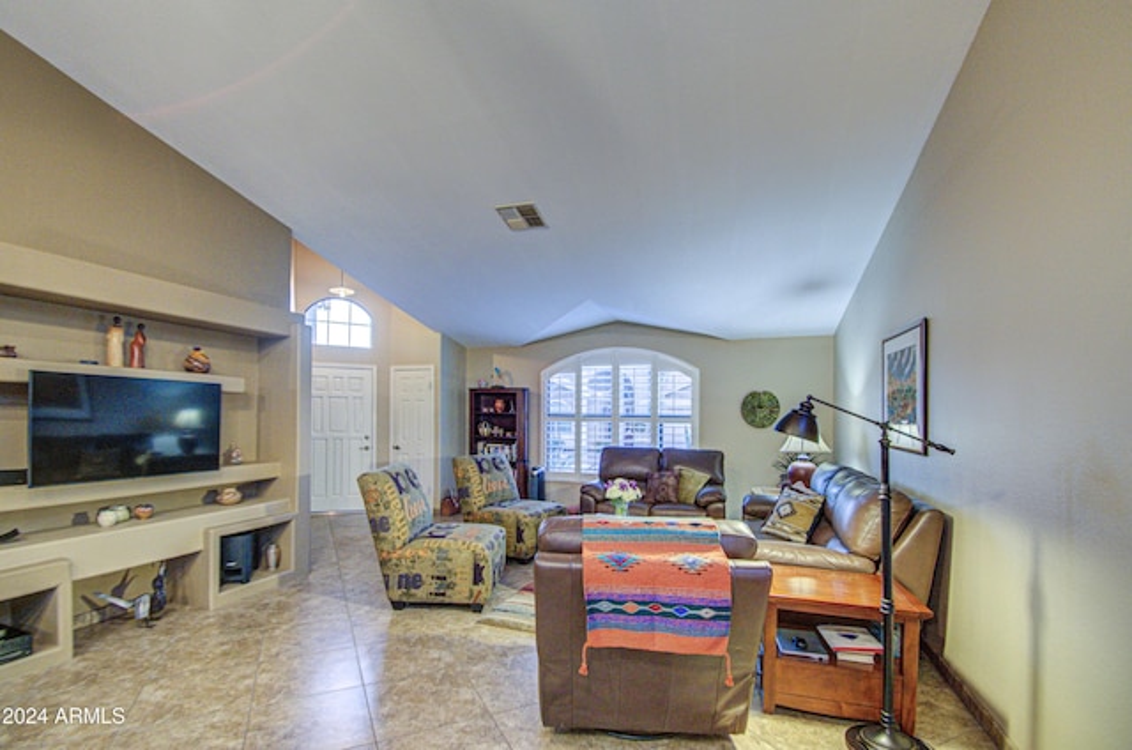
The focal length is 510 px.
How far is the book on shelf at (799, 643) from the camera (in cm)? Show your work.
Edges: (775, 641), (827, 650)
Physical span ≈ 24.4 cm
Apparent span = √((827 - 775)² + (650 - 641)²) = 53 px
Distance = focal length · physical span / apparent span = 510 · 24.4 / 53 = 234.8 cm
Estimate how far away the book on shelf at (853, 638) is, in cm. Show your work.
Edges: (821, 637), (880, 640)
Physical span ≈ 26.5 cm
Apparent span = √((880 - 821)² + (640 - 637)²) = 59 px
Distance = focal length · physical span / apparent span = 510 · 26.5 / 59 = 229.1 cm
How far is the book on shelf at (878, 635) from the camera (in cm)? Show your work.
Edges: (895, 623), (895, 658)
Physical span ≈ 15.0 cm
Apparent span = 658 - 623 = 35 px
Distance = focal length · physical span / apparent span = 510 · 15.0 / 35 = 218.6 cm
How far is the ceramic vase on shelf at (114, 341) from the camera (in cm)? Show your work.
Edges: (115, 315), (114, 367)
Physical span ≈ 33.4 cm
Apparent span = √((115 - 114)² + (367 - 315)²) = 52 px
Distance = focal length · physical span / apparent span = 510 · 33.4 / 52 = 327.6 cm
